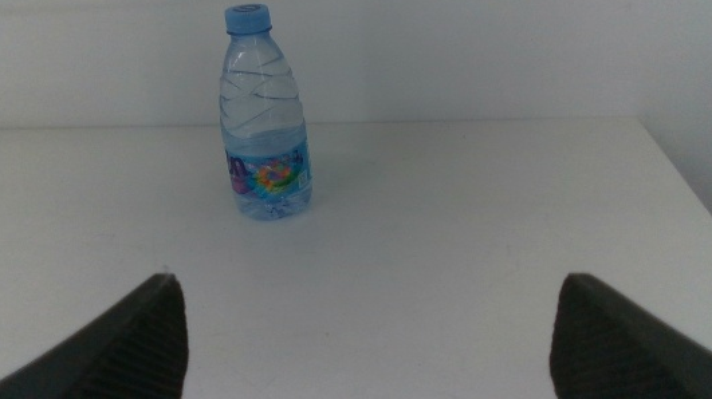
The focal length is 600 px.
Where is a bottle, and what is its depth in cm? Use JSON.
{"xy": [264, 135], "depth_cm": 45.2}
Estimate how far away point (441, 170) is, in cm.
54.6
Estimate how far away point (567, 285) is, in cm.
11.2
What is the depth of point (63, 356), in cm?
8.5
